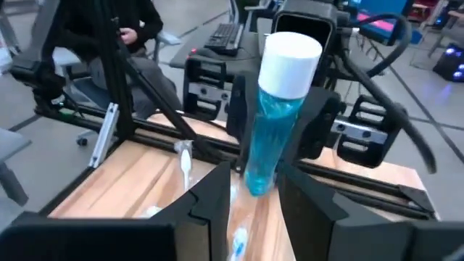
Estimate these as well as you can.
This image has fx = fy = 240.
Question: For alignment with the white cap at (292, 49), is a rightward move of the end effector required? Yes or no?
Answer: Yes.

